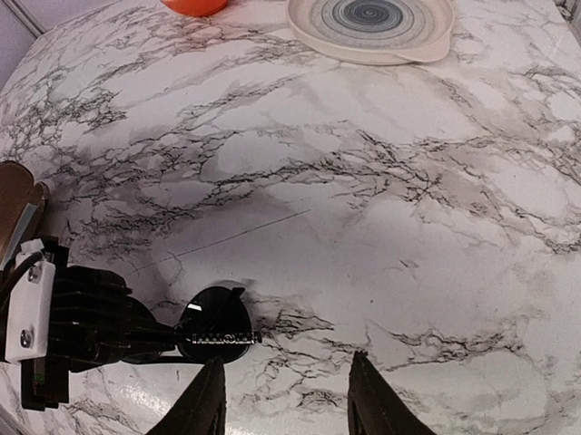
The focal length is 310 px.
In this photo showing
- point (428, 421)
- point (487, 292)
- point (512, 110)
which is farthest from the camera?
point (512, 110)

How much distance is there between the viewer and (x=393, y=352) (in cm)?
18.5

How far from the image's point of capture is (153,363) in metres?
0.212

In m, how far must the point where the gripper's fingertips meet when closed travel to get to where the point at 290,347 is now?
0.113

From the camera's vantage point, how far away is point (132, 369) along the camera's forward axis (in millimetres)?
214

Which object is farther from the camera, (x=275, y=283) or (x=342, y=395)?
(x=275, y=283)

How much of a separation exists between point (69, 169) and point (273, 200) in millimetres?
262

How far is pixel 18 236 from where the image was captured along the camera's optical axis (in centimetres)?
25.4

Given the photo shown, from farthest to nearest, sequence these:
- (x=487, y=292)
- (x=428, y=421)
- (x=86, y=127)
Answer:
(x=86, y=127) > (x=487, y=292) > (x=428, y=421)

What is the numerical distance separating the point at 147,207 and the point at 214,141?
85 mm

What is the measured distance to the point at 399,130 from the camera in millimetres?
241

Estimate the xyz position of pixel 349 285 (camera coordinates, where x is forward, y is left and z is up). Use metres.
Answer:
(0.207, -0.045, -0.048)

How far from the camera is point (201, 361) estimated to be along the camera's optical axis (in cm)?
20.4

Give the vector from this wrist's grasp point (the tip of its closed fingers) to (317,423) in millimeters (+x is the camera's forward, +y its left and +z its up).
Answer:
(83, -22, -87)

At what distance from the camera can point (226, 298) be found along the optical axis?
213 millimetres

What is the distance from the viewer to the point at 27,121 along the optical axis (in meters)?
0.389

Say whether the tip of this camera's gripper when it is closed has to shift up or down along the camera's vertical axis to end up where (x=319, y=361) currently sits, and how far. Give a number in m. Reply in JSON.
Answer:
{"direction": "down", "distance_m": 0.046}

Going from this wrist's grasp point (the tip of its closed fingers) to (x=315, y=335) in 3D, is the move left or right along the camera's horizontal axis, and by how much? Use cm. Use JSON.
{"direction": "right", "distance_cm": 2.1}

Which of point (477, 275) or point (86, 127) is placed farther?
point (86, 127)

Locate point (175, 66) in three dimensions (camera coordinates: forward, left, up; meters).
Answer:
(0.332, 0.129, 0.179)

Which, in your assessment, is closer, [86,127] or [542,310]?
[542,310]

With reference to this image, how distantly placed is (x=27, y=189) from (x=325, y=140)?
35.2cm

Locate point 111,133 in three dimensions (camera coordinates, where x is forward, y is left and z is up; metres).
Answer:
(0.314, 0.197, 0.094)

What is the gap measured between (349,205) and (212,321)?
0.424ft

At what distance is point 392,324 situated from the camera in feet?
0.628

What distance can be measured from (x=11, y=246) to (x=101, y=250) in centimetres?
12.5

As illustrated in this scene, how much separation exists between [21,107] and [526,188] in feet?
2.446
